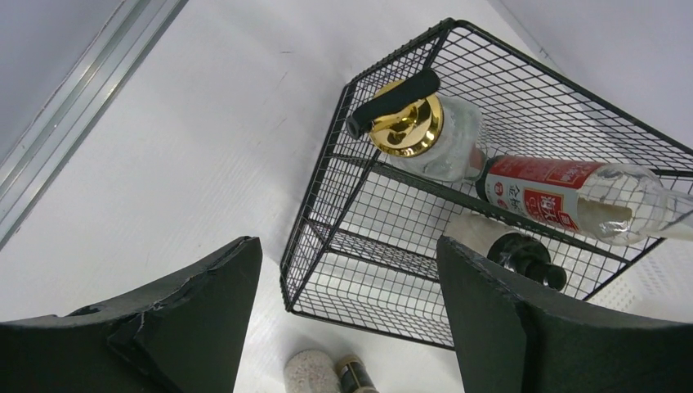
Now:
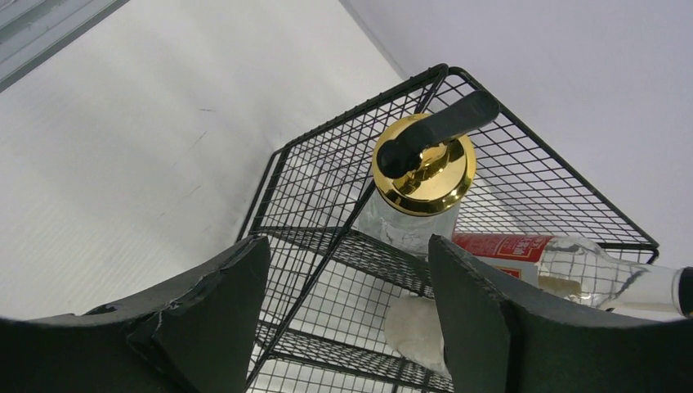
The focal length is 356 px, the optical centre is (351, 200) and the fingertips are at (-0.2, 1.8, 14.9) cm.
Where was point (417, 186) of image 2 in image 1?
[403, 137]
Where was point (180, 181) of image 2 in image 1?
[269, 115]
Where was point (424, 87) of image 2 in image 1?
[434, 40]
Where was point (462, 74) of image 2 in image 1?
[468, 26]
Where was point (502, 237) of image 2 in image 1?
[555, 163]
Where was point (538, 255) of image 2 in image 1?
[581, 182]
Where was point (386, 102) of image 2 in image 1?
[409, 52]
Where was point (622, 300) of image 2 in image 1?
[673, 231]
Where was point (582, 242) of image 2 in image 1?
[633, 170]
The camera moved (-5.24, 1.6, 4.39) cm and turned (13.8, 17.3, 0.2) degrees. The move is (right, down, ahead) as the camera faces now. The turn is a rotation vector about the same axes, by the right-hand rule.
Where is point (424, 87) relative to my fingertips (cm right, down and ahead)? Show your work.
In image 1: (434, 40)
Lens distortion: small
Corrected for the turn = (434, 40) rotated by (-13.8, -17.3, -0.2) degrees = (322, 137)
Parallax in x = 322 - 424 = -102 px
Pixels from centre = 322 - 351 = -29 px
Depth = (focal length * move right - pixels from centre * move ahead) / parallax = (356 * (-5.24) - (-29) * 4.39) / (-102) = (-1865.44 - (-127.31)) / (-102) = -1738.13 / (-102) = 17.0 cm
Right of the camera = (x - centre x) * depth / focal length = (424 - 351) * 17.0 / 356 = 3.5 cm
Down from the camera = (y - centre y) * depth / focal length = (87 - 200) * 17.0 / 356 = -5.4 cm
From the fingertips = (right, down, depth) - fingertips = (3.5, -5.4, 17.0) - (-0.2, 1.8, 14.9) = (3.7, -7.2, 2.1) cm
Between the fingers? no
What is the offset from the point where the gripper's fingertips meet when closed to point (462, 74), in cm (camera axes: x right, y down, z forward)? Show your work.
In image 1: (468, 26)
Lens distortion: small
Corrected for the turn = (468, 26) rotated by (-13.8, -17.3, -0.2) degrees = (351, 128)
Parallax in x = 351 - 462 = -111 px
Pixels from centre = 351 - 351 = 0 px
Depth = (focal length * move right - pixels from centre * move ahead) / parallax = (356 * (-5.24) - 0 * 4.39) / (-111) = (-1865.44 - 0) / (-111) = -1865.44 / (-111) = 16.8 cm
Right of the camera = (x - centre x) * depth / focal length = (462 - 351) * 16.8 / 356 = 5.2 cm
Down from the camera = (y - centre y) * depth / focal length = (74 - 200) * 16.8 / 356 = -5.9 cm
From the fingertips = (right, down, depth) - fingertips = (5.2, -5.9, 16.8) - (-0.2, 1.8, 14.9) = (5.4, -7.7, 1.9) cm
Between the fingers? no
